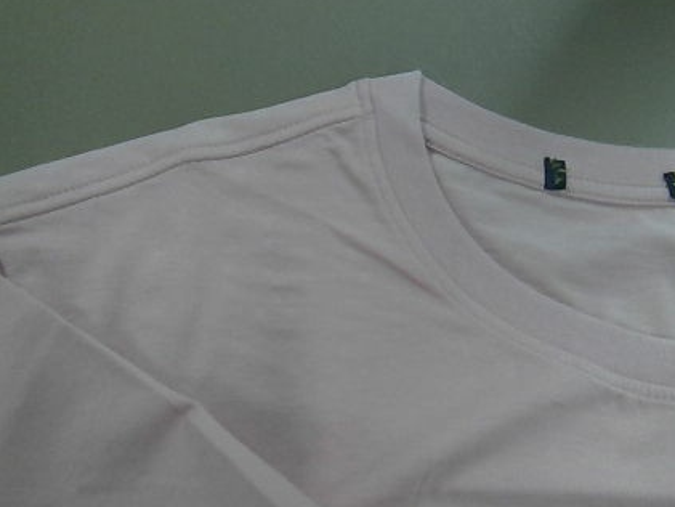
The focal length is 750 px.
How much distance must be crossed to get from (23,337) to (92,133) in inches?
2.74

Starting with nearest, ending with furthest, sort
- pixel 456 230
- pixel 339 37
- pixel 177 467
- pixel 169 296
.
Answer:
pixel 177 467 → pixel 169 296 → pixel 456 230 → pixel 339 37

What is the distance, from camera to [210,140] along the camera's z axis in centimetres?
24.3

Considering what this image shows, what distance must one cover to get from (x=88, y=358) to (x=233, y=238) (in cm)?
5.6

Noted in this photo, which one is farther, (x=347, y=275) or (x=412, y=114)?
(x=412, y=114)

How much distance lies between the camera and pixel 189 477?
0.199 meters

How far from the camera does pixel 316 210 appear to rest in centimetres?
24.1

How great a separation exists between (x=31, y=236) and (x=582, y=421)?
17.6 cm

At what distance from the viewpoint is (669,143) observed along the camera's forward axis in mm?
277

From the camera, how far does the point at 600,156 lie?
26.9 centimetres

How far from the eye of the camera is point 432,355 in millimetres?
229

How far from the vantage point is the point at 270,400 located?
21.5 centimetres

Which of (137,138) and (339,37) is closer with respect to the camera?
(137,138)

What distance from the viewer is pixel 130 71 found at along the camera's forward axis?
25.0cm

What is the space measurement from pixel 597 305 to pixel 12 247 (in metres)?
0.183

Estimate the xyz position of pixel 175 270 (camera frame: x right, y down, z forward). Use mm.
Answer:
(-49, 5, 225)

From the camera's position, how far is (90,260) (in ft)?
0.724

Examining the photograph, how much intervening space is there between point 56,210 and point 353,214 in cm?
9.1

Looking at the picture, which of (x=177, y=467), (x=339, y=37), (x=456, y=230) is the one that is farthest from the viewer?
(x=339, y=37)

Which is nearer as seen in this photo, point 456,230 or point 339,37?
point 456,230

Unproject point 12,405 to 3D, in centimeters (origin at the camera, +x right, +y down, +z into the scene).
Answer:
(-8.9, 4.1, 20.0)

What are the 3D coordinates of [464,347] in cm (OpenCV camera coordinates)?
(4.0, 2.9, 23.2)

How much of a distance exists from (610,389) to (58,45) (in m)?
0.210
